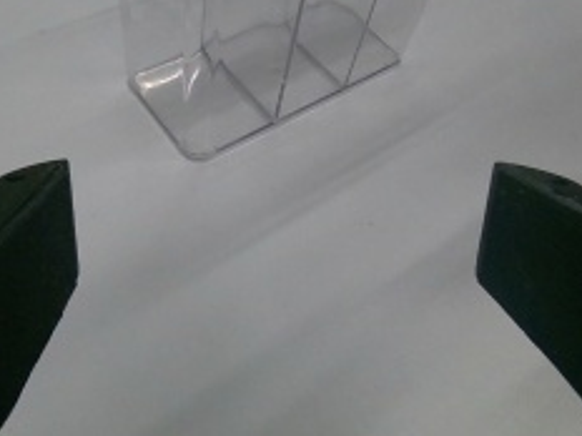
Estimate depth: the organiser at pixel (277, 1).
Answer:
6.9 in
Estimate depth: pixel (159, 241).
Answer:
7.9 in
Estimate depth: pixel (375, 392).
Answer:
7.3 in
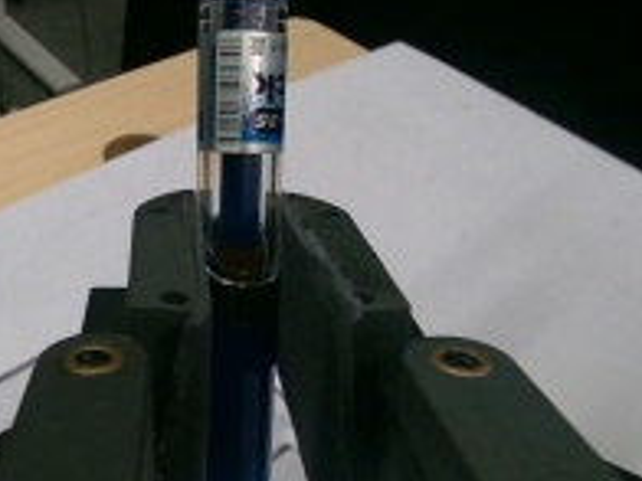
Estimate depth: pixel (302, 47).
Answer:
23.1 in
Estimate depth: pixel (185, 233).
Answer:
3.7 in
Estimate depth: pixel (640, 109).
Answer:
30.6 in
